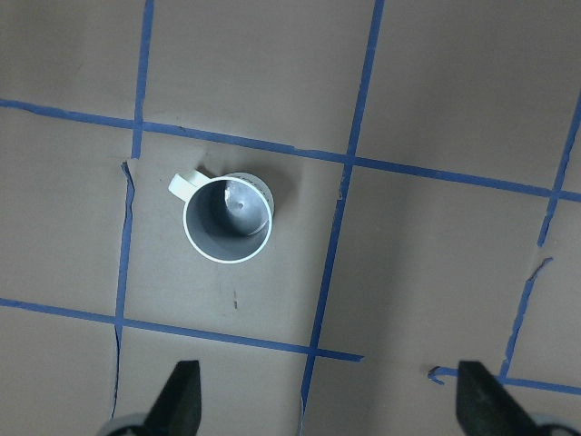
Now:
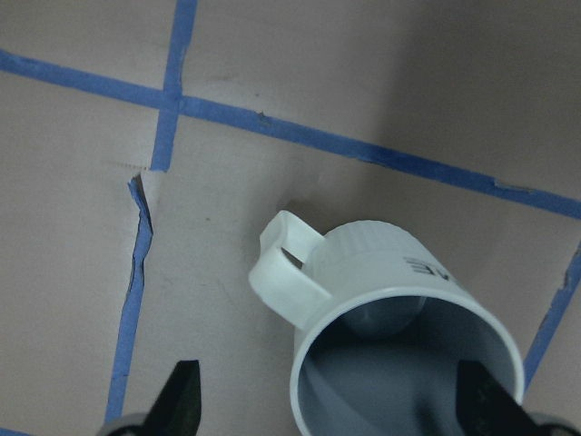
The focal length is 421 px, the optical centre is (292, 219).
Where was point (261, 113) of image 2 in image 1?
[180, 126]
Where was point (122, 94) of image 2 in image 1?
[115, 123]
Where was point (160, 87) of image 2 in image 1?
[132, 119]
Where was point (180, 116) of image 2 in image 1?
[143, 131]
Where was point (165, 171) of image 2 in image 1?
[138, 158]
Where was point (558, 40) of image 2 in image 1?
[310, 80]
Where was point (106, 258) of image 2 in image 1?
[112, 205]
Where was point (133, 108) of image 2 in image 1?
[121, 129]
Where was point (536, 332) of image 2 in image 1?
[334, 224]
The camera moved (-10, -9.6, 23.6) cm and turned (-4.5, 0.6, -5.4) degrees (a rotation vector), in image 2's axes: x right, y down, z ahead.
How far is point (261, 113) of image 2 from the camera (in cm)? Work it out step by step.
Same point in image 1: (180, 126)
Lens distortion: small
Corrected for the turn = (180, 126) rotated by (4.5, -0.6, 5.4) degrees = (184, 80)
Disparity in x = 184 - 261 = -77 px
Pixels from centre = 184 - 292 = -108 px
Depth = (focal length × move right - pixels from centre × move ahead) / disparity = (421 × (-10) - (-108) × 23.6) / (-77) = (-4210 - (-2548.8)) / (-77) = -1661.2 / (-77) = 21.6 cm
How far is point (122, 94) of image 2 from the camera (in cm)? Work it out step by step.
Same point in image 1: (115, 123)
Lens distortion: small
Corrected for the turn = (115, 123) rotated by (4.5, -0.6, 5.4) degrees = (117, 70)
Disparity in y = 70 - 94 = -24 px
Pixels from centre = 70 - 219 = -149 px
Depth = (focal length × move down - pixels from centre × move ahead) / disparity = (421 × (-9.6) - (-149) × 23.6) / (-24) = (-4041.6 - (-3516.4)) / (-24) = -525.2 / (-24) = 21.9 cm
